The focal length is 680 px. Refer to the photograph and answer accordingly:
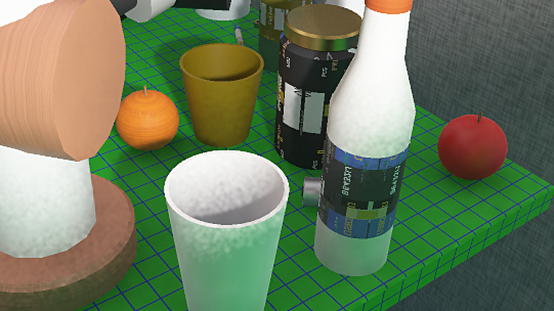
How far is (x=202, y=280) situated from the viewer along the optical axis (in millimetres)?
441

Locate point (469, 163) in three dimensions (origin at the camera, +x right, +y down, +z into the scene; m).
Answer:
(0.172, 0.007, 0.608)

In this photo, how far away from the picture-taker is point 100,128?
45.3 centimetres

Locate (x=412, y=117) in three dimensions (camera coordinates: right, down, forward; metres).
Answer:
(0.092, -0.026, 0.463)

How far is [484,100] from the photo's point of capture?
1.060m

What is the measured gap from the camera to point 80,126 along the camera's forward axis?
0.421m

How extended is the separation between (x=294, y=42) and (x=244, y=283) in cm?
22.5

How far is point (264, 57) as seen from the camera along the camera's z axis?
2.588ft

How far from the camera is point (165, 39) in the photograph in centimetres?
84.8

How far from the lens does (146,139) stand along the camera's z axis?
0.624m

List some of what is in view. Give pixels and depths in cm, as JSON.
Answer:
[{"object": "cup", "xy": [221, 101], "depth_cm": 62.3}, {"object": "bottle", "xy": [368, 135], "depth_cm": 45.4}]

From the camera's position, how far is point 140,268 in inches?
20.74
